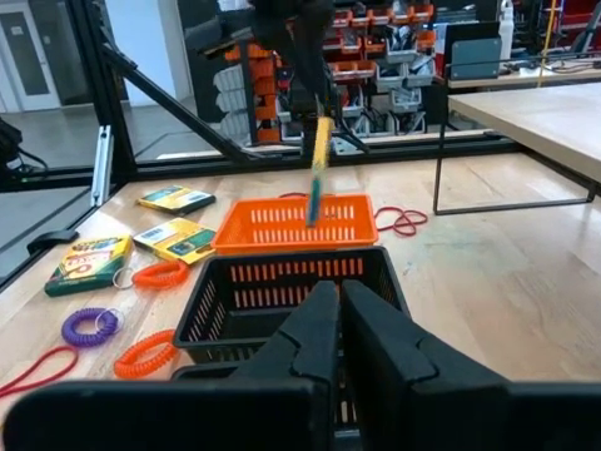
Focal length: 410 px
Query: Camera distance of the spot at (144, 236)?
Result: 52.0 centimeters.
Query: What's the range from the camera to the spot at (226, 87)?
Result: 280.7 centimeters.
Query: Estimate the distance between the camera and the spot at (518, 78).
Result: 210.7 centimeters.
Query: Which is at less depth: the spot at (546, 224) or the spot at (557, 297)?
Result: The spot at (557, 297).
Query: Depth reading at the spot at (5, 297)?
Result: 42.8 centimeters.
